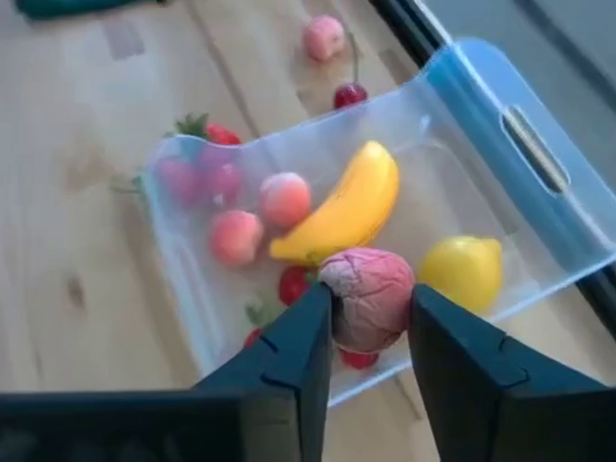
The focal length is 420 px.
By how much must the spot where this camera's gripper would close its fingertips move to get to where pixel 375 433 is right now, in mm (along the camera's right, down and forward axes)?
(17, 90, 114)

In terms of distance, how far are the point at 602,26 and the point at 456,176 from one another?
1632 mm

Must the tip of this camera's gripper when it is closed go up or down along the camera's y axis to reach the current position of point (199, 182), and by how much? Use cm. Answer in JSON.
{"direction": "up", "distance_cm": 4.6}

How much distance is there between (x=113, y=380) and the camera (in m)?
0.237

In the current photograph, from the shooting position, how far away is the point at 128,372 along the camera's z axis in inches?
9.38

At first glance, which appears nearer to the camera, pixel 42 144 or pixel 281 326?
pixel 281 326

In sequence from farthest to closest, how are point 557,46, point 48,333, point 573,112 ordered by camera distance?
point 557,46
point 573,112
point 48,333

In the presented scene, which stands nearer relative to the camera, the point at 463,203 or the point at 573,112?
the point at 463,203

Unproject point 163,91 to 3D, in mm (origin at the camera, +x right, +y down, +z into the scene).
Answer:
(-105, -102, 313)

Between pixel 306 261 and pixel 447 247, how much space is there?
0.256 feet

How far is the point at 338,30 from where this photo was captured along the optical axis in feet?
0.995

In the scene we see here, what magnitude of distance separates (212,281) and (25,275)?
0.112 metres

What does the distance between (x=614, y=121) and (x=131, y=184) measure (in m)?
1.471

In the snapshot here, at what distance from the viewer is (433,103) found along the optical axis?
0.257 meters

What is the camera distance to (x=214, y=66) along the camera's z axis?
321 mm

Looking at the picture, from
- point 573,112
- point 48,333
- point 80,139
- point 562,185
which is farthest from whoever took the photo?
point 573,112

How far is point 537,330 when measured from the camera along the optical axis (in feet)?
0.784

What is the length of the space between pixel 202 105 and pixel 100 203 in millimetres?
96

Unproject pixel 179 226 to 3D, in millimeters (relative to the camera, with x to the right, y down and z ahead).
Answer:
(-67, -2, 225)

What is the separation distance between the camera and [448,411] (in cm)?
7.7

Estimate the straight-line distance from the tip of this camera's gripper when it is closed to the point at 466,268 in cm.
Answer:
12.1

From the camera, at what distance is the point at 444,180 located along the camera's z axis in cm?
27.5

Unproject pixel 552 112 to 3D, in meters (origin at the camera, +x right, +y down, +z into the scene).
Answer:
(0.768, -0.373, 1.247)

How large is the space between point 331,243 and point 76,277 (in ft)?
0.512

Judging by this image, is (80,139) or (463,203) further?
(80,139)

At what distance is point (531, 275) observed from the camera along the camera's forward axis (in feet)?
0.817

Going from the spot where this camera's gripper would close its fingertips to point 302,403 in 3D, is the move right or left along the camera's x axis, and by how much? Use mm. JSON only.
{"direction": "left", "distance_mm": 20}
